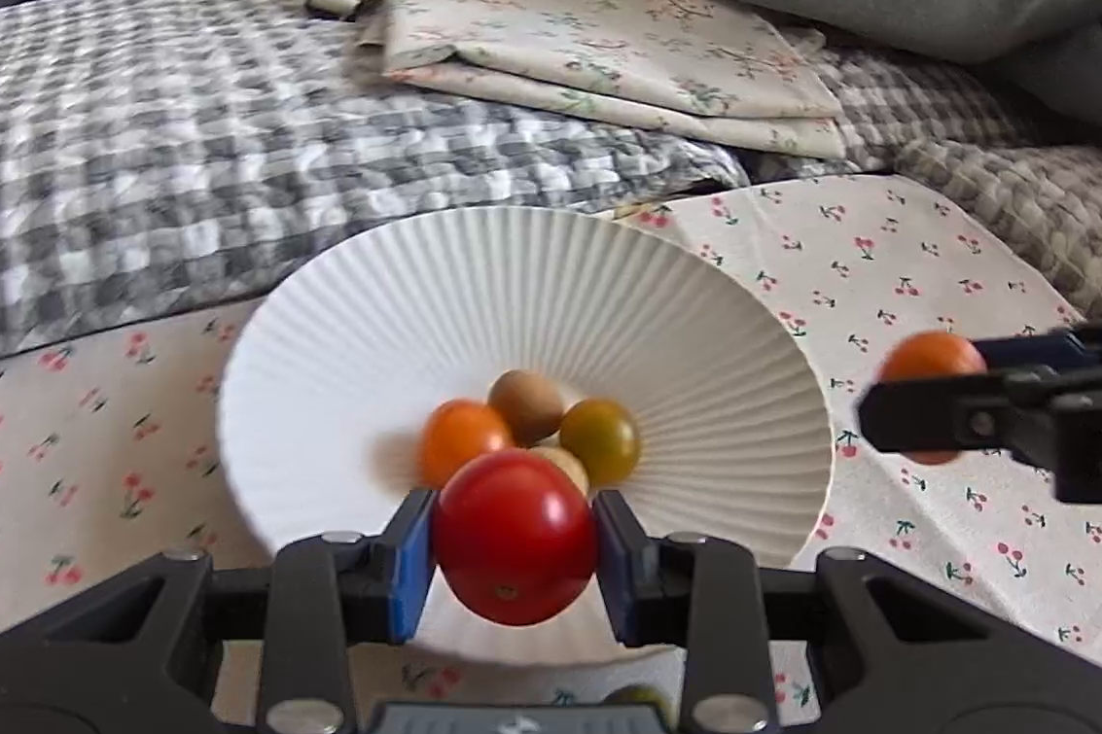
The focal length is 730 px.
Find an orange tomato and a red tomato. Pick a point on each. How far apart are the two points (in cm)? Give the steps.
Orange tomato: pixel (464, 429), depth ≈ 24.4 cm
Red tomato: pixel (513, 534), depth ≈ 13.1 cm
Gap in the image plane ≈ 1.8 cm
Depth gap = 24.4 - 13.1 = 11.3 cm
Total distance = sqrt(gap in the image plane^2 + depth gap^2) = sqrt(1.8^2 + 11.3^2) = 11.4 cm
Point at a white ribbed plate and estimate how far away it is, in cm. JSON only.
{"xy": [405, 319], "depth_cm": 29.5}
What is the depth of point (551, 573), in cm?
13.1
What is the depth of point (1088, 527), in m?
0.248
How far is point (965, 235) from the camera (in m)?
0.391
